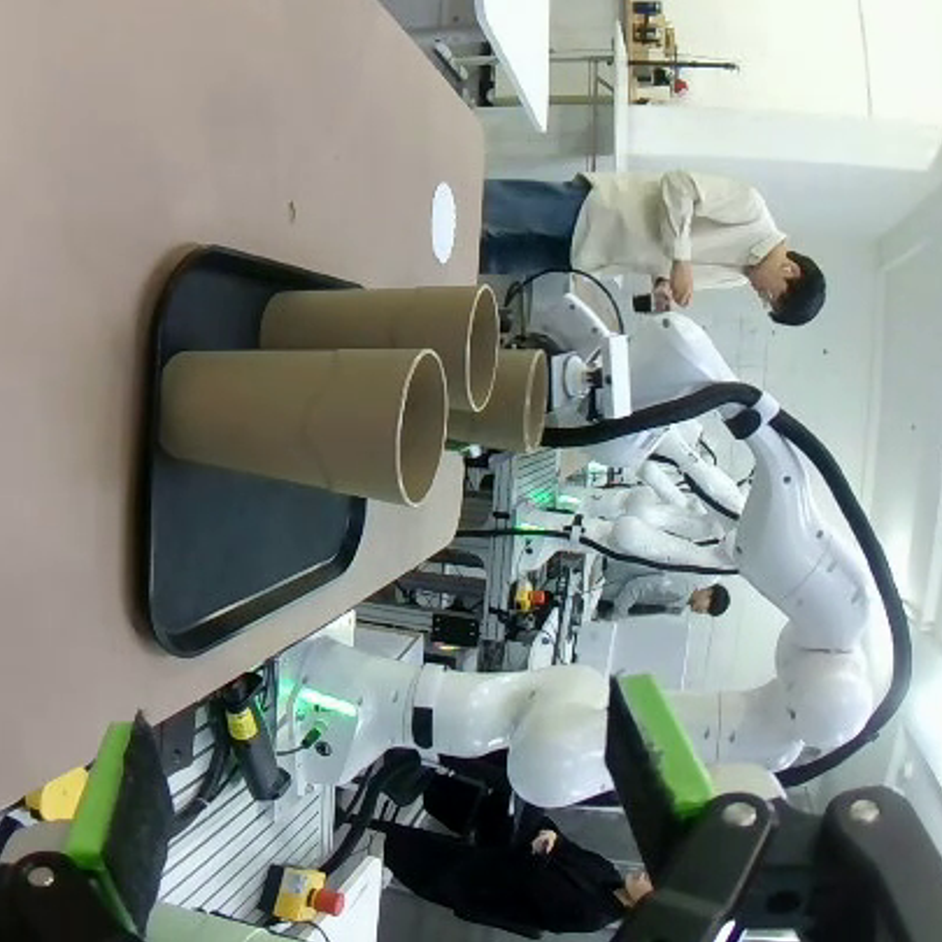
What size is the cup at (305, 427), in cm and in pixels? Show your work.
Actual span ≈ 16.9 cm
Opposite edges: (159, 427), (445, 427)
Apparent span = 445 − 159 = 286 px
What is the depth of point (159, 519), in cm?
49.5
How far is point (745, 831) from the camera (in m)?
0.090
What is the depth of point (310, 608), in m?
0.725
